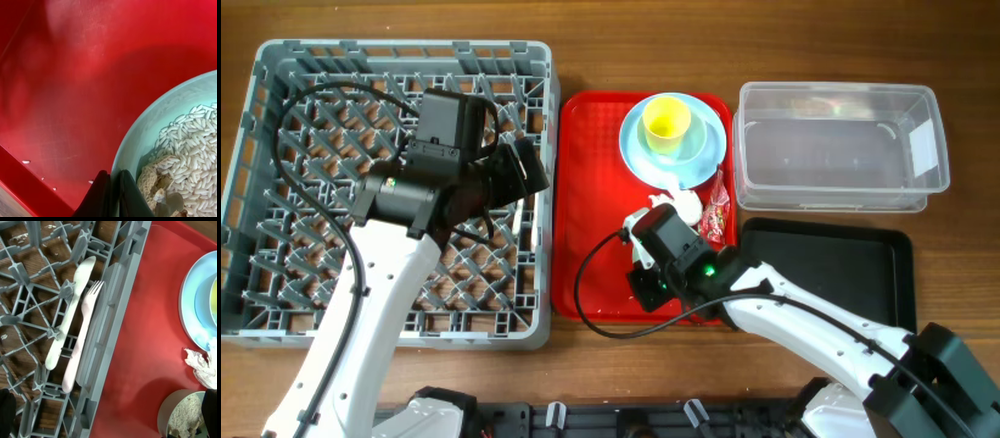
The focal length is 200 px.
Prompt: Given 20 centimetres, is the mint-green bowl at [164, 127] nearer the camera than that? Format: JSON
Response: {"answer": true}

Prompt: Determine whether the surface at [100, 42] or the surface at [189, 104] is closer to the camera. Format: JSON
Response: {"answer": "surface at [189, 104]"}

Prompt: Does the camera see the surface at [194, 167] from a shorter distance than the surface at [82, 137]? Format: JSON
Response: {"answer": true}

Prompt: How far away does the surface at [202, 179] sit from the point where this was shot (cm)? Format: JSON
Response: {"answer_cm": 10.4}

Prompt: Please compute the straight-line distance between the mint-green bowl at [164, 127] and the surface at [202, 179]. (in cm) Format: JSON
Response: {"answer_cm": 3.4}

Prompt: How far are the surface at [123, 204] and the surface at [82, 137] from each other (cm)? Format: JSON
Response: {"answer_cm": 7.8}

